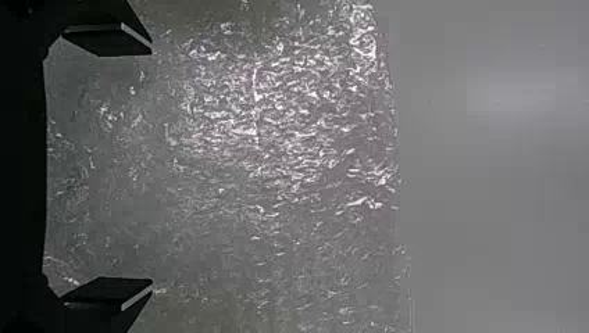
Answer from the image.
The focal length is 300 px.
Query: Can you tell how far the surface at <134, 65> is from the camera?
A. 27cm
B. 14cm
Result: B. 14cm
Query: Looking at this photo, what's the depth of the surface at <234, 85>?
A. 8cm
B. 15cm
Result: B. 15cm
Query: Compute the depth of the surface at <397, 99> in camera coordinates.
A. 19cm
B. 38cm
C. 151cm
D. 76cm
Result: A. 19cm
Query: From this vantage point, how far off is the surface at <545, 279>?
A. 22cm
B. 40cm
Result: A. 22cm
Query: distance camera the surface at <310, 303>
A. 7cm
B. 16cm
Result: B. 16cm
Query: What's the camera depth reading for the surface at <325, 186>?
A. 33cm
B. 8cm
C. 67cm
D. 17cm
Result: D. 17cm
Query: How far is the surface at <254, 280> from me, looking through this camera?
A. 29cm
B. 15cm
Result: B. 15cm
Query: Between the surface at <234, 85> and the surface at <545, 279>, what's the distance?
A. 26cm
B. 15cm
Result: A. 26cm
